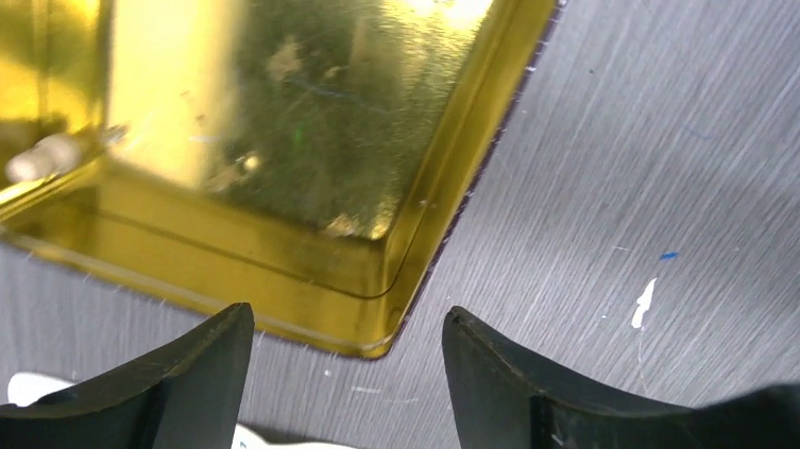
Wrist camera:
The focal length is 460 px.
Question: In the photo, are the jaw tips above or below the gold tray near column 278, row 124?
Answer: below

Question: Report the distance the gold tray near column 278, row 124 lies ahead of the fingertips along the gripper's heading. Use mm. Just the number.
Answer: 85

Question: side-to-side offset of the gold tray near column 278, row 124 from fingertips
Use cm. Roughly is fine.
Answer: left: 3

